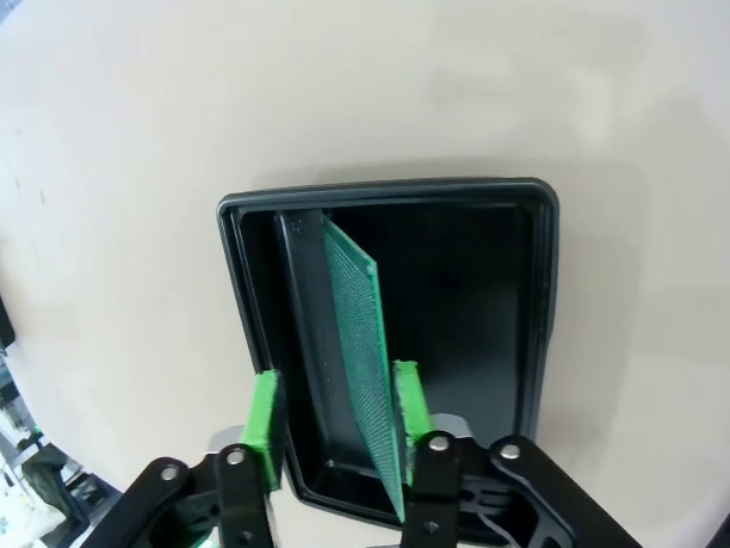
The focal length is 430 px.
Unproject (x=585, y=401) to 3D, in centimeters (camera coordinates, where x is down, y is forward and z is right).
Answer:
(6.0, 17.9, 10.4)

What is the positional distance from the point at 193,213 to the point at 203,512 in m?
0.177

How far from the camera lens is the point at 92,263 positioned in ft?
0.961

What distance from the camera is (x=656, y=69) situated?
120 mm

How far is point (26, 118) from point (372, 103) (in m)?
0.320

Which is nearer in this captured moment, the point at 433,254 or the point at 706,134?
the point at 706,134

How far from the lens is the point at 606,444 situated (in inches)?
7.16

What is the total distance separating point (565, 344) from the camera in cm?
17.4

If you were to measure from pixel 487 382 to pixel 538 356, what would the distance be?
0.154ft

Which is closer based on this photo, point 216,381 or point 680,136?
point 680,136

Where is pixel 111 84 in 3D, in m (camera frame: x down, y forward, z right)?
(-0.120, 0.221, -0.159)

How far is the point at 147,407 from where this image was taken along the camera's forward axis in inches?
13.28

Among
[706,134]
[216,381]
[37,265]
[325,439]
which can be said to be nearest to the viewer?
[706,134]

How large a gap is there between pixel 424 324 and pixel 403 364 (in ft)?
0.168

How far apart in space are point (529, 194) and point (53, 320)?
0.453 m

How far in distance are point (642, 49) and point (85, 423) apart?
608 mm

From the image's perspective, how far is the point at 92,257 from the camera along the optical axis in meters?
0.291

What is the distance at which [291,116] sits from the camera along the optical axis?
0.185m

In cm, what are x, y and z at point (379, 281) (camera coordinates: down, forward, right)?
(0.3, 19.7, 0.7)

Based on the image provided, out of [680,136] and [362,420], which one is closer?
[680,136]

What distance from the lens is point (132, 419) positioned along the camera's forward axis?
36.2cm

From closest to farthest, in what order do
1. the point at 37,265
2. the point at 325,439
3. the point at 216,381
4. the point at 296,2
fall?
the point at 296,2
the point at 325,439
the point at 216,381
the point at 37,265

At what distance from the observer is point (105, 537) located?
6.9 cm
